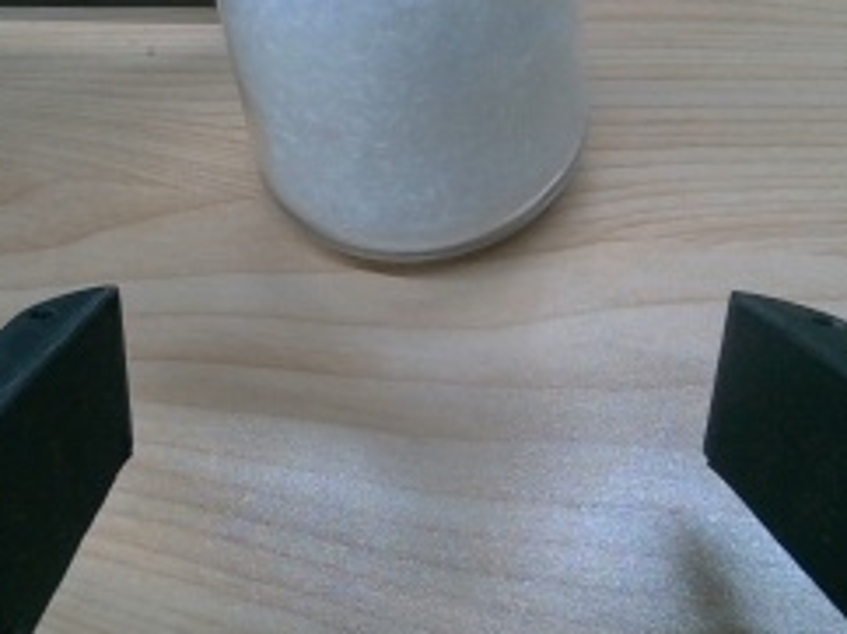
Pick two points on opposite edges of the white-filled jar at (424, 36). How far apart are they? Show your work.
Real size ≈ 6.8 cm
Opposite edges: (234, 72), (575, 8)
Size in pixels = √((575 − 234)² + (72 − 8)²) = 347 px
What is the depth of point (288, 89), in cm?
14.5
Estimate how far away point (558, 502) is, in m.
0.134
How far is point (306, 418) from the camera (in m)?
0.153
